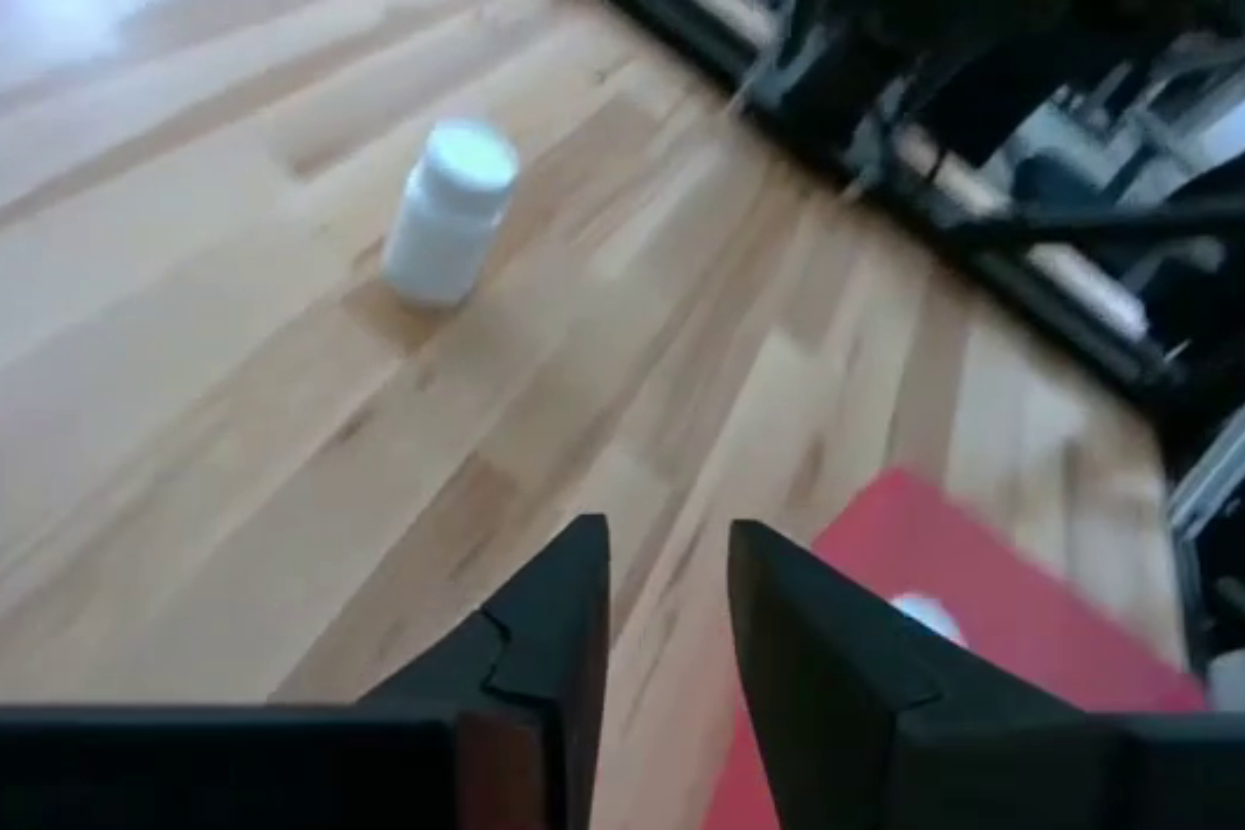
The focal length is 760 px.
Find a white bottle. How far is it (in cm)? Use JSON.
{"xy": [459, 183], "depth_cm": 28.0}
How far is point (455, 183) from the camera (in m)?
0.280
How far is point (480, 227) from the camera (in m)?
0.300
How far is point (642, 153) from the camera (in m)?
0.476
